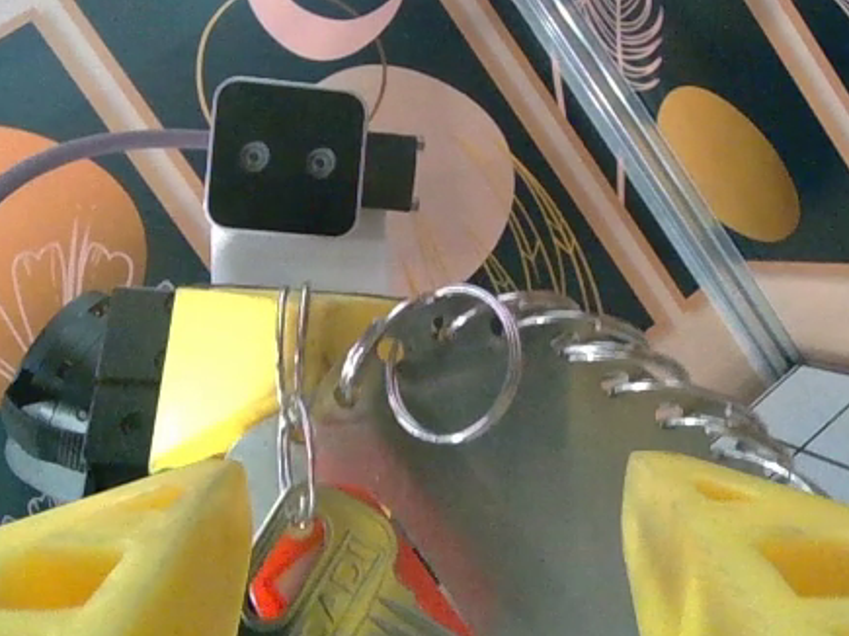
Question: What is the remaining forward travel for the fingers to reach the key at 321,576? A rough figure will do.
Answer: 1 cm.

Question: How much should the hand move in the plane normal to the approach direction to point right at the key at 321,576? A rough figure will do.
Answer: 2 cm left, 3 cm down.

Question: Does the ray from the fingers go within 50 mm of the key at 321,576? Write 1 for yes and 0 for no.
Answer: 1

